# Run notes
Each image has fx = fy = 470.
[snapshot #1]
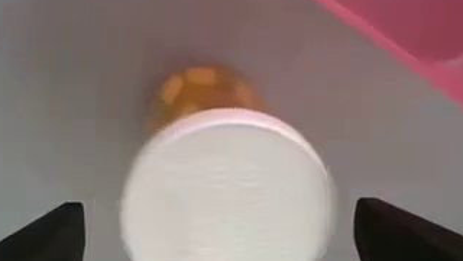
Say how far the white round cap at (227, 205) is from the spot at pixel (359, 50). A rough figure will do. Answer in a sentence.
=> The actual distance between the white round cap at (227, 205) and the spot at pixel (359, 50) is close to 8 cm.
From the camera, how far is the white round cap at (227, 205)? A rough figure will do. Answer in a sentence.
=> The distance from the camera to the white round cap at (227, 205) is 9 cm.
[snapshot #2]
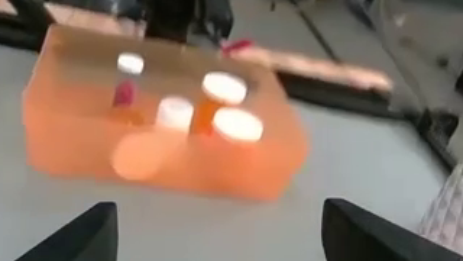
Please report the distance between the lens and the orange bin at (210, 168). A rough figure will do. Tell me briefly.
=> The depth of the orange bin at (210, 168) is 41 cm.
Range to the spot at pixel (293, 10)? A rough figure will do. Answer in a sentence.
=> Measured from the camera, the spot at pixel (293, 10) is 391 cm away.
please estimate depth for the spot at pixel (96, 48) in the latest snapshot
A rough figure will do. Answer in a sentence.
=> From the lens, the spot at pixel (96, 48) in the latest snapshot is about 52 cm away.
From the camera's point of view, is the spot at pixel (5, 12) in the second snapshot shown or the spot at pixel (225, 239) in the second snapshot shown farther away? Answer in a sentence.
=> Between the spot at pixel (225, 239) in the second snapshot shown and the spot at pixel (5, 12) in the second snapshot shown, the one lying at greater depth is the spot at pixel (5, 12) in the second snapshot shown.
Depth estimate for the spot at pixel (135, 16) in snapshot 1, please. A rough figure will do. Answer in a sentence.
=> The range from the camera to the spot at pixel (135, 16) in snapshot 1 is 14 cm.
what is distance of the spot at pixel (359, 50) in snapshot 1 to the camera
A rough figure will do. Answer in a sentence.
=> Relative to the camera, the spot at pixel (359, 50) in snapshot 1 sits at a depth of 15 cm.
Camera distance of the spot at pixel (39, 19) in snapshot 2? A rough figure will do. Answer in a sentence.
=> Looking through the camera, the spot at pixel (39, 19) in snapshot 2 is about 56 cm away.
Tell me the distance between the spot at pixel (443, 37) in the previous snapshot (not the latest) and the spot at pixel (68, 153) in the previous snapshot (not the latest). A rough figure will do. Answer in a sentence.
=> Between the spot at pixel (443, 37) in the previous snapshot (not the latest) and the spot at pixel (68, 153) in the previous snapshot (not the latest), the distance is 12 cm.
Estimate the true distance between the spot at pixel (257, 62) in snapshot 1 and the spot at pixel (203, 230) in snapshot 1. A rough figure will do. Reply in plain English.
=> Straight-line distance, the spot at pixel (257, 62) in snapshot 1 to the spot at pixel (203, 230) in snapshot 1: 7 cm.
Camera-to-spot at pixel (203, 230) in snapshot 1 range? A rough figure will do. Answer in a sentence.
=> The photo places the spot at pixel (203, 230) in snapshot 1 at a depth of 9 cm.
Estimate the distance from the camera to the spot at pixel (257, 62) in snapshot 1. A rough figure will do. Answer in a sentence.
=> The spot at pixel (257, 62) in snapshot 1 has a depth from the camera of 15 cm.
